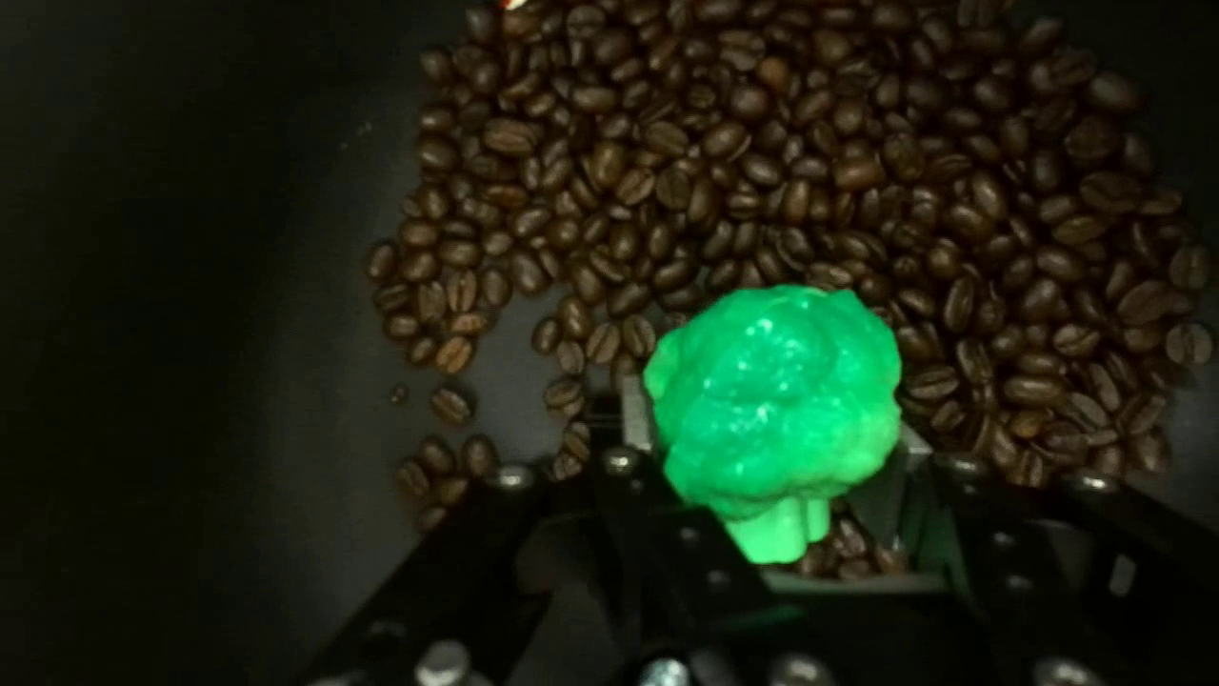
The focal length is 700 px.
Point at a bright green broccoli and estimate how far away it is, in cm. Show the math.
Pixel: (772, 377)
Edges: (690, 322), (860, 482)
Apparent size = √((860 - 690)² + (482 - 322)²) = 233 px
True size ≈ 4.6 cm
Depth = focal length × true size / apparent size = 700 × 4.6 / 233 = 13.8 cm
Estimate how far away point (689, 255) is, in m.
0.178
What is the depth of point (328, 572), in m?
0.185
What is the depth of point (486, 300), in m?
0.186
